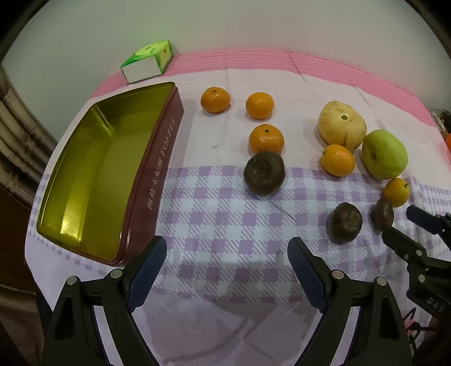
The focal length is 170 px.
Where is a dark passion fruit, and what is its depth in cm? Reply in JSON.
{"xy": [265, 169], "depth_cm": 15.2}
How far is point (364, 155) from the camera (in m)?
0.17
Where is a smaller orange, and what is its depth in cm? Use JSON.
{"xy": [265, 137], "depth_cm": 16.9}
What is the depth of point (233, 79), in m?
0.27
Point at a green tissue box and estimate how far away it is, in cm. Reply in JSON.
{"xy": [149, 61], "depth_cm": 27.5}
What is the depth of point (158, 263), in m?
0.10
